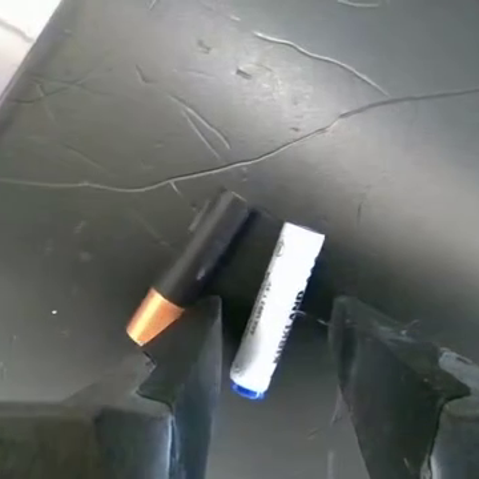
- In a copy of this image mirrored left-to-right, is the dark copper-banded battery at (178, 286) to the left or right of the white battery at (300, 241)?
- right
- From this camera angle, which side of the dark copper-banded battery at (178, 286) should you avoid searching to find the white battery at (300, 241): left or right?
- left
